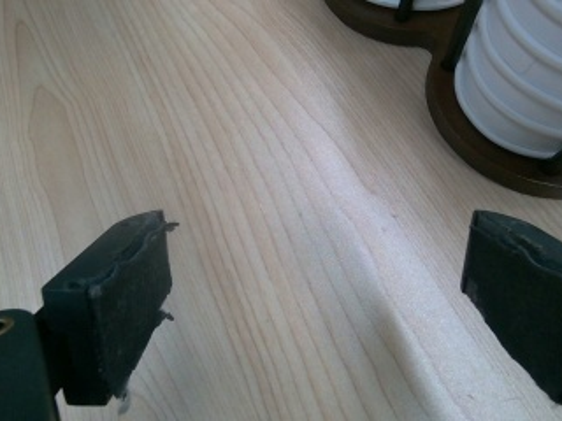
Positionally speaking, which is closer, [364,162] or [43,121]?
[364,162]

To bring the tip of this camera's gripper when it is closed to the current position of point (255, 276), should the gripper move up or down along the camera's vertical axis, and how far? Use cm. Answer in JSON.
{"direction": "down", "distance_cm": 2.2}

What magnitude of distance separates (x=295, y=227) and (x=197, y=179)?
2.11 inches

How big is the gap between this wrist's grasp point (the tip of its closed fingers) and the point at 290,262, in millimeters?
54

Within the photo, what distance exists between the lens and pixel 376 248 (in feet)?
0.533

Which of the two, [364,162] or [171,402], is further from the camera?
[364,162]

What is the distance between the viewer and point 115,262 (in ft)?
0.232

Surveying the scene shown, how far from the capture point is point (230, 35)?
0.217 meters

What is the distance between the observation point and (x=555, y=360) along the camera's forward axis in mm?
68

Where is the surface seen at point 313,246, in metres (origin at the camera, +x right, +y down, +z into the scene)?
(0.014, 0.016, 0.166)

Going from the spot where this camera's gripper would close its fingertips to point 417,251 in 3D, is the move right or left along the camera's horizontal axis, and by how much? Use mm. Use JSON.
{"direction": "right", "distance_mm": 47}

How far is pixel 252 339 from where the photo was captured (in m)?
0.154

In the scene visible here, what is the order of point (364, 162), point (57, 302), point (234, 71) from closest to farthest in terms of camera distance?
point (57, 302) < point (364, 162) < point (234, 71)

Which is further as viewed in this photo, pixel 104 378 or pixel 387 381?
pixel 387 381

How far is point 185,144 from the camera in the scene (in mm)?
192

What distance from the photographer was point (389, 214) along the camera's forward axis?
16.8cm

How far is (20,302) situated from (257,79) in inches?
6.10

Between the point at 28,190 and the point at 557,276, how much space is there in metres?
0.216

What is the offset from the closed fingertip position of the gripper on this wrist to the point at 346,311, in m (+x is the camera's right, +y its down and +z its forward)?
(0.016, 0.034, 0.042)

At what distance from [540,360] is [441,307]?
0.081m

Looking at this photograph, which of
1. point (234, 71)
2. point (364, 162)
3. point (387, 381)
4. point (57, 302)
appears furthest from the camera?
point (234, 71)

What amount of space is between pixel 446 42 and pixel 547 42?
0.232ft

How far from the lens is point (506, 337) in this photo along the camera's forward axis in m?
0.081

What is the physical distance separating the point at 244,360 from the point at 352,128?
0.381 ft

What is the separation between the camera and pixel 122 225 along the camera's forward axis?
8.8 centimetres

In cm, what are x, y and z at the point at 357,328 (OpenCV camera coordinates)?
(3.0, 4.7, 15.1)

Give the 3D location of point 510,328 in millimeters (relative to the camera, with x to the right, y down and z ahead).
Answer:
(49, 25, 80)
